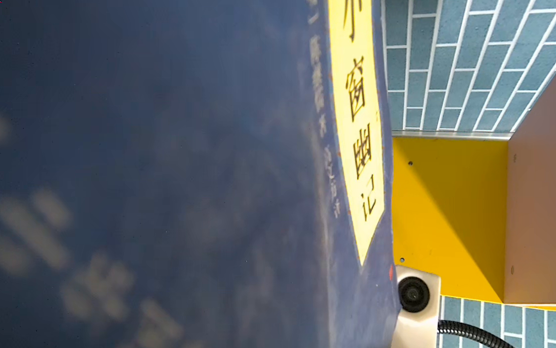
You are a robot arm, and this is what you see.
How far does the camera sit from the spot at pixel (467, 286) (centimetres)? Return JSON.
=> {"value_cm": 37.9}
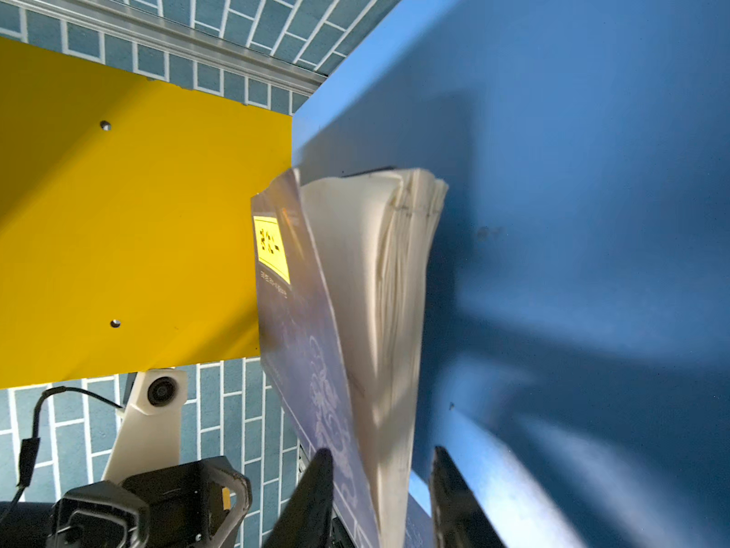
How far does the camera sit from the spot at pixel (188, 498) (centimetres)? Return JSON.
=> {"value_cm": 21.9}
